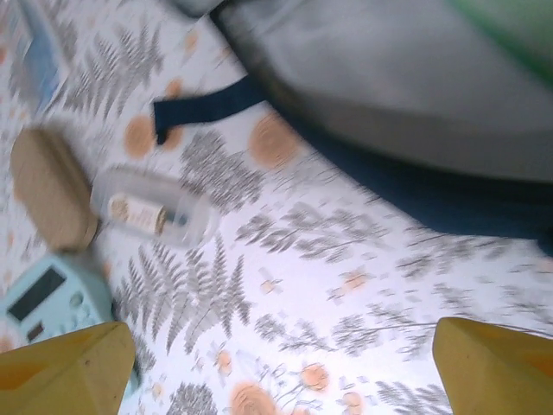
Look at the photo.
[request] How distant is the teal calculator at pixel (x=58, y=298) from the brown fabric case at pixel (x=50, y=183)?
[reply] about 108 millimeters
[request] Can you tell whether the brown fabric case at pixel (x=50, y=183) is broader than 100 millimeters?
[reply] no
